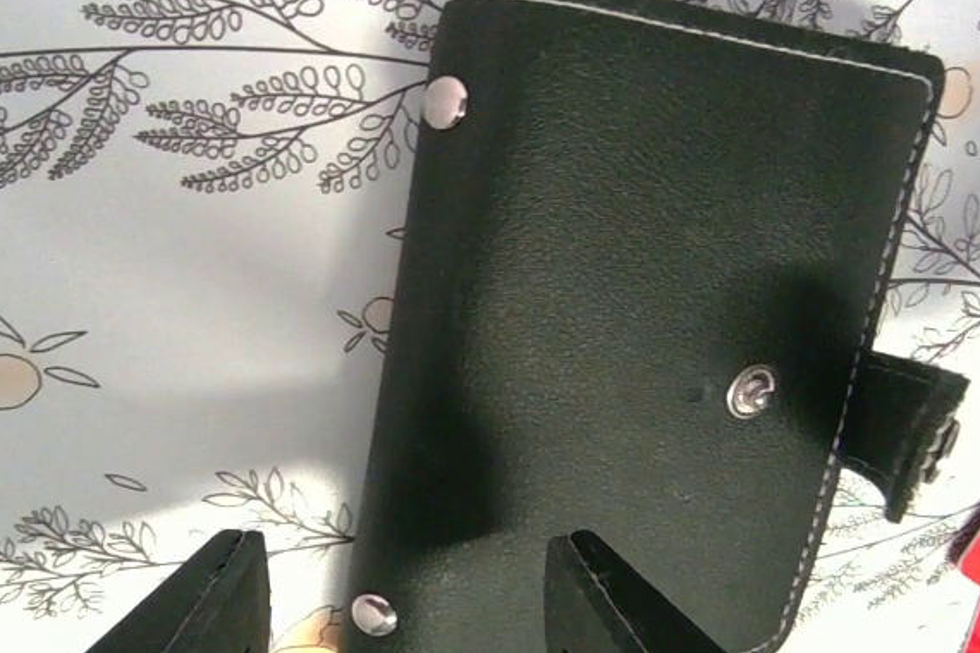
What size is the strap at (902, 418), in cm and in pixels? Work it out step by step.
True size ≈ 2.2 cm
Edge pixels: (884, 496), (917, 361)
Size in the image = √((917 - 884)² + (496 - 361)²) = 139 px
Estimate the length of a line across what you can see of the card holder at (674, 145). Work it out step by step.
True size ≈ 8.4 cm
Edge pixels: (390, 332), (952, 422)
Size in the image = √((952 - 390)² + (422 - 332)²) = 569 px
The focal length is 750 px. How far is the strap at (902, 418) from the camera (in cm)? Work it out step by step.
Depth = focal length · true size / size in the image = 750 · 2.2 / 139 = 11.9 cm
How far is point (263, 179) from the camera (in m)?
0.10
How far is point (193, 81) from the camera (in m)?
0.10
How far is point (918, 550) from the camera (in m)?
0.15
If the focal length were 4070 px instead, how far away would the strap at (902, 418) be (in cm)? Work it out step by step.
Depth = focal length · true size / size in the image = 4070 · 2.2 / 139 = 64.4 cm
